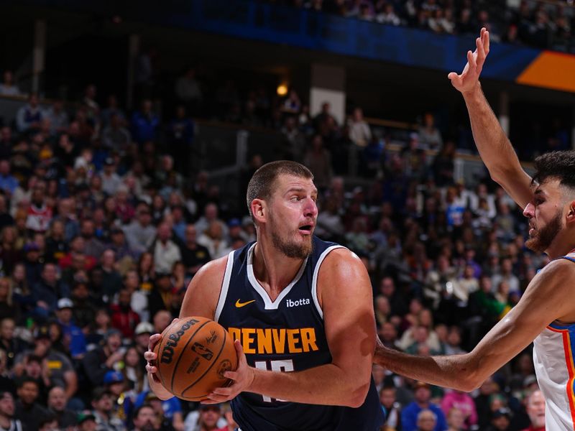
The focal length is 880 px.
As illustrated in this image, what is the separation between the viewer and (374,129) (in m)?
22.7

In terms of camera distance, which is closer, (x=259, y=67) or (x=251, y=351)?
(x=251, y=351)

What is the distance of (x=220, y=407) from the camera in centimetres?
1024

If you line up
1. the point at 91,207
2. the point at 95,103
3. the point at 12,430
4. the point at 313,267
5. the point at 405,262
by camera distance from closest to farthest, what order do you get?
the point at 313,267 → the point at 12,430 → the point at 91,207 → the point at 405,262 → the point at 95,103

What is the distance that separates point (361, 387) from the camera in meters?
4.05

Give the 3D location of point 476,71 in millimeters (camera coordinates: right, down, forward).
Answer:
(1007, -769, 4680)

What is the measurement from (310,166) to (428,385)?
22.6 feet

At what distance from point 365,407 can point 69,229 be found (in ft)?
30.3

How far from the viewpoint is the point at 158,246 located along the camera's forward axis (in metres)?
13.1

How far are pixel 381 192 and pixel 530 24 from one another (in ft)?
27.2

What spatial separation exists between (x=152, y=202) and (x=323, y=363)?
10526 mm

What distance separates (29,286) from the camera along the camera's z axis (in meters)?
11.5

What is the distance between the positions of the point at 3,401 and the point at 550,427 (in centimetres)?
684

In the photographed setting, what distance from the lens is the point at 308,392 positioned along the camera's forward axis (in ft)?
12.8

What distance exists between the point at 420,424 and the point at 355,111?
36.3 feet

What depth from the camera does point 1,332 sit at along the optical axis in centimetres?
1032

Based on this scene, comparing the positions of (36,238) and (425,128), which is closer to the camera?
(36,238)

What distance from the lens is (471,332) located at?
14.3 meters

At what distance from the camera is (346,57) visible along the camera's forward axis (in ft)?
71.2

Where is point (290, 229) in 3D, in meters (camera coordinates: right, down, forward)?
(0.02, 0.07, 4.36)

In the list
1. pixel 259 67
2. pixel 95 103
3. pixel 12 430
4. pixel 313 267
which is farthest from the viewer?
pixel 259 67

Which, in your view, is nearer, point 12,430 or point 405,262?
point 12,430

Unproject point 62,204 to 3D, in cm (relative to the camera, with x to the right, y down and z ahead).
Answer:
(-332, -16, 1295)
